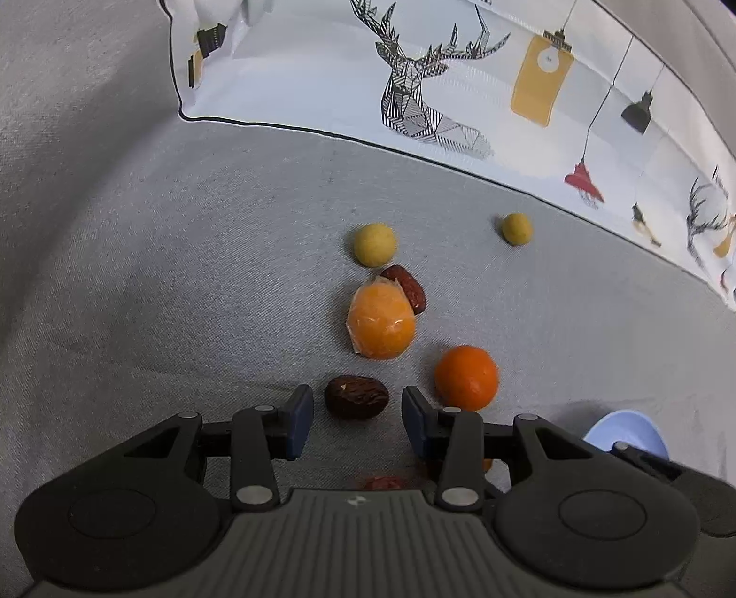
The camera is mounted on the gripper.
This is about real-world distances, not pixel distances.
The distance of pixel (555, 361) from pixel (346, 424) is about 170mm.
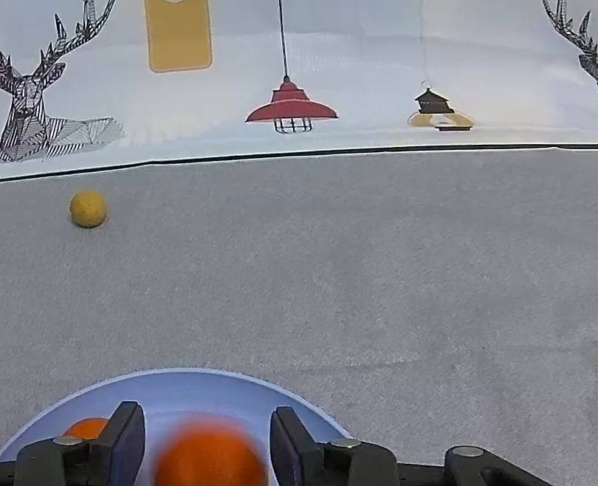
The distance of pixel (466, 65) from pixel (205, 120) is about 265mm.
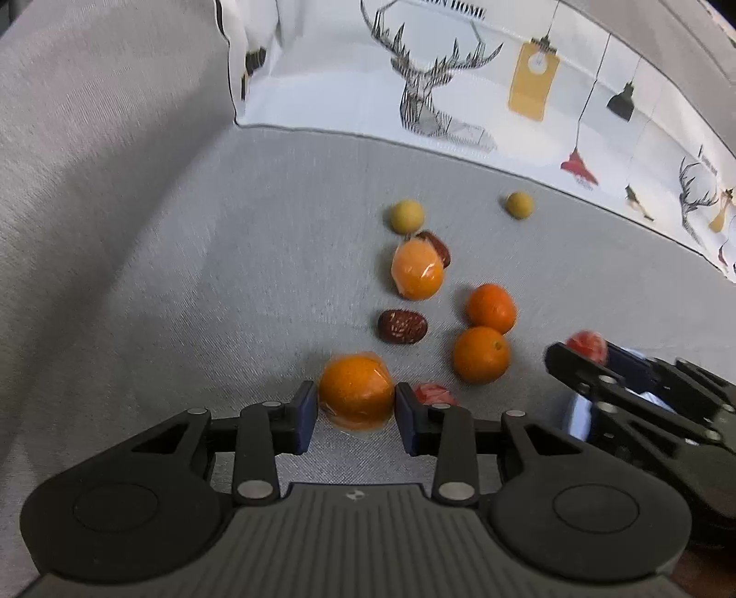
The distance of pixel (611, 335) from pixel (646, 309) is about 105mm.
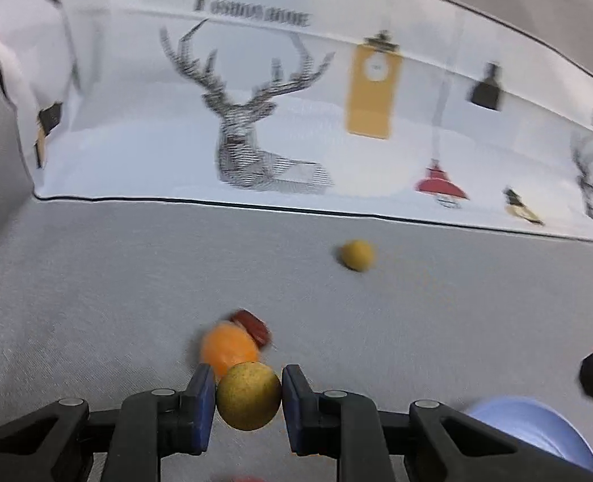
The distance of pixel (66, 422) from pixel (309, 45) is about 455mm.
